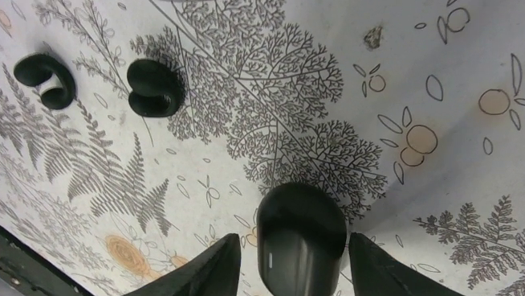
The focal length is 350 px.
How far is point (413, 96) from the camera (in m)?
0.112
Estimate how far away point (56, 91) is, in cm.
17.1
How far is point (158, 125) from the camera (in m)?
0.167
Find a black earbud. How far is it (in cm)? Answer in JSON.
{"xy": [156, 96], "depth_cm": 14.9}
